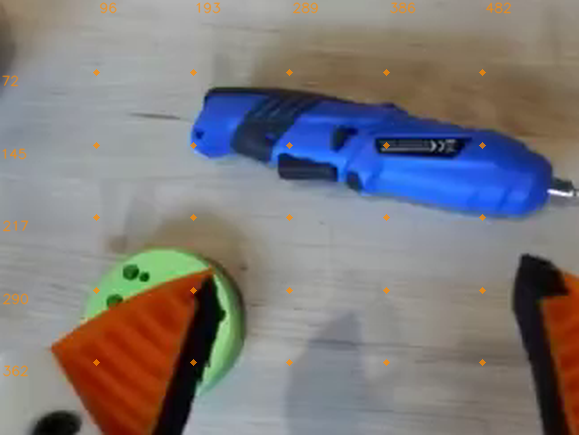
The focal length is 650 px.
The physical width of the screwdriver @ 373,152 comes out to 5.2 centimeters.
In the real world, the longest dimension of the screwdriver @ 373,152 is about 22.6 centimeters.
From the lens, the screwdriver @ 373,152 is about 36.3 centimeters away.
